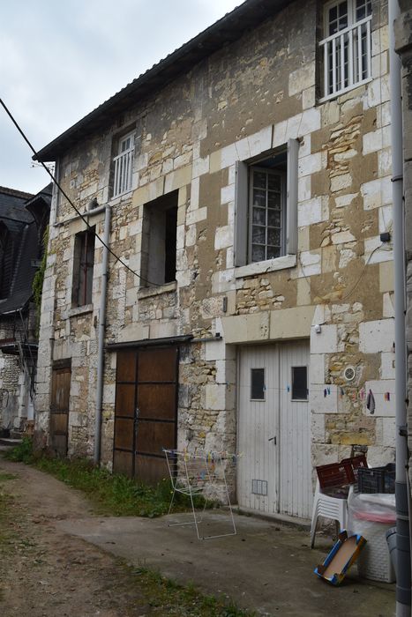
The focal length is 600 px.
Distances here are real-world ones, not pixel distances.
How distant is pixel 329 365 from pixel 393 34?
3.44m

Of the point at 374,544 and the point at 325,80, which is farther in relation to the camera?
the point at 325,80

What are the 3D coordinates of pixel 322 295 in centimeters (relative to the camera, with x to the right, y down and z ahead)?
(119, -13, 613)

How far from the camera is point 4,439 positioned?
14.3 meters

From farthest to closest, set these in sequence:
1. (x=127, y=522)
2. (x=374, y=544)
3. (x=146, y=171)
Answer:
(x=146, y=171) → (x=127, y=522) → (x=374, y=544)

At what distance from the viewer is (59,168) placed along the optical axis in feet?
38.7

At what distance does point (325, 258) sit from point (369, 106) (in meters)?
1.56

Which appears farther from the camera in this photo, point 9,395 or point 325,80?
point 9,395

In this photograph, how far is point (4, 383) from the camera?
15078 mm

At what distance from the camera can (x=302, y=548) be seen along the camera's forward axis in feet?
17.4

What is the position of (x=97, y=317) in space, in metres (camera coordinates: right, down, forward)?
(-1.78, 0.15, 9.80)

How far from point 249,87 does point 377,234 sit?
9.59ft

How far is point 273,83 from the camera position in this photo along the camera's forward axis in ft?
23.4

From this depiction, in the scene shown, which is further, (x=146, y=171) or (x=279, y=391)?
(x=146, y=171)

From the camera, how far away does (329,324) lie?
6.02 m

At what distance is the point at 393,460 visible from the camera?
206 inches

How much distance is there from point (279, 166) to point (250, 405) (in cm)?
298

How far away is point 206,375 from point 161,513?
1717 mm

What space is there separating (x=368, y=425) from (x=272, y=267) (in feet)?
6.84

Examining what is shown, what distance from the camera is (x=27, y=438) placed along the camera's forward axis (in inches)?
472

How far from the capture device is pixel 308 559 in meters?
4.95

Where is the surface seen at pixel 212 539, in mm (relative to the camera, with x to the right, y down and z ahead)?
(58, 2169, 5613)

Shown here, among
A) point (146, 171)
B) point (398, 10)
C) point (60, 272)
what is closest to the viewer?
point (398, 10)
